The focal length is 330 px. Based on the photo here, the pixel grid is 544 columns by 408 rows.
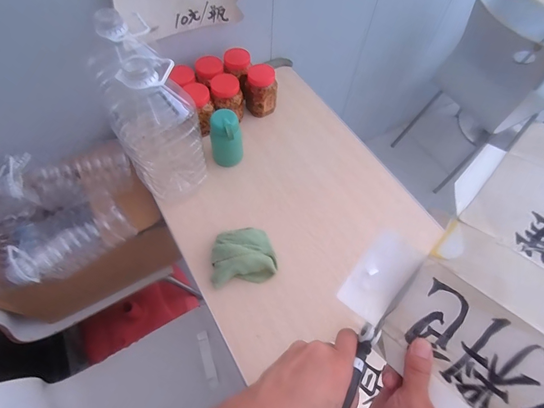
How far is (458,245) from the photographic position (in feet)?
1.013

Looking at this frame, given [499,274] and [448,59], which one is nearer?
[499,274]

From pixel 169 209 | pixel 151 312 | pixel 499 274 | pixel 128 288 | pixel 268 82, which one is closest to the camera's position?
pixel 499 274

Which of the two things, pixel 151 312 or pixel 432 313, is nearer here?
pixel 432 313

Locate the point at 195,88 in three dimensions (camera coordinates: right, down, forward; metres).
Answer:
(-0.181, -0.272, 0.776)

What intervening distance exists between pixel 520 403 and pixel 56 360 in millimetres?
1245

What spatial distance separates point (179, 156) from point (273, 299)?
0.357m

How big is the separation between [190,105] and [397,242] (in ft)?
1.494

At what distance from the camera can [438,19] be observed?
1.287 m

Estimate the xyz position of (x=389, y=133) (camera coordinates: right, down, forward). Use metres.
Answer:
(0.641, -0.387, 1.794)

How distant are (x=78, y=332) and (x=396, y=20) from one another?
1.630m

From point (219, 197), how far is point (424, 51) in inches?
46.15

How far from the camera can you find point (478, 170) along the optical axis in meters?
0.334

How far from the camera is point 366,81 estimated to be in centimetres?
151.7

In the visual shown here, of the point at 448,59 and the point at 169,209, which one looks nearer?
the point at 169,209

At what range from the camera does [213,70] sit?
0.857 metres

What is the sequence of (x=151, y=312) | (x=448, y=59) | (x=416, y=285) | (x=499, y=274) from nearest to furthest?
(x=499, y=274) < (x=416, y=285) < (x=151, y=312) < (x=448, y=59)

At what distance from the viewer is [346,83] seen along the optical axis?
1.321 metres

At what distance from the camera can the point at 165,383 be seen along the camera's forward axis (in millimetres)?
856

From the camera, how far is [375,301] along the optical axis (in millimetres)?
324

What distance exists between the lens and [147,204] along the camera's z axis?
837 mm

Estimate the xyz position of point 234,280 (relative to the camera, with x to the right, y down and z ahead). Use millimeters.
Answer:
(-77, 159, 680)

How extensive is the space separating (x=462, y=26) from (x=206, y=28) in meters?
1.046
